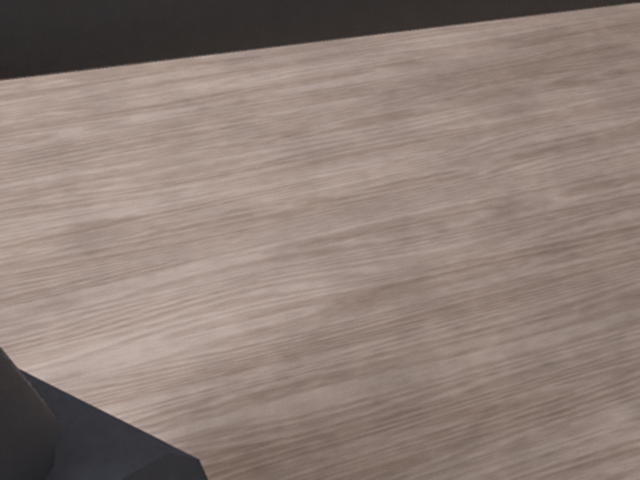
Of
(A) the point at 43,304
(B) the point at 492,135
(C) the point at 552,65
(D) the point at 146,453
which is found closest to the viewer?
(D) the point at 146,453

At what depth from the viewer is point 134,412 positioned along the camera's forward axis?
0.473 m

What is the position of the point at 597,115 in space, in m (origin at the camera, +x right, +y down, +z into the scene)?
(0.205, -0.092, 0.706)

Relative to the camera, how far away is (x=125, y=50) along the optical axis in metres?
0.181

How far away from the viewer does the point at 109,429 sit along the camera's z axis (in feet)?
0.946

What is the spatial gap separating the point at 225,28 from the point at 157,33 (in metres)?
0.015

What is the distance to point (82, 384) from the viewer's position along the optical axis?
0.488 metres

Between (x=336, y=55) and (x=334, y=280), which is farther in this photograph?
(x=336, y=55)

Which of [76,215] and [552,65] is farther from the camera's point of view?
[552,65]

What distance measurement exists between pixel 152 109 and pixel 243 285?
0.219m

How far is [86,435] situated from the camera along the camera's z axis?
282 millimetres

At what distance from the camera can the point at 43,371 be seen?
1.625ft

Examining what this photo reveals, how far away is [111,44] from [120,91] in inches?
22.58

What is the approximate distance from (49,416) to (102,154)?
16.09 inches

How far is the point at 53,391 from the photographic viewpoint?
0.311 meters

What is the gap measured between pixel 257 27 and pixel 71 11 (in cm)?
4.3

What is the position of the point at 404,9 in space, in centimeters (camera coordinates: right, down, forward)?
(1.9, -5.2, 21.4)

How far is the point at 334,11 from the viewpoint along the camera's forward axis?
20.1 centimetres

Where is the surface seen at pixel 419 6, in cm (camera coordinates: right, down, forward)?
(2.3, -5.3, 21.6)

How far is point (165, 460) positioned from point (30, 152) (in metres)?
0.431

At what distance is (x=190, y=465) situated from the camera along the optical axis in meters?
0.298

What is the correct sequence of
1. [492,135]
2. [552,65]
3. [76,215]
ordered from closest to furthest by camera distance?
[76,215] < [492,135] < [552,65]

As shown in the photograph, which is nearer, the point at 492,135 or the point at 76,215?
the point at 76,215
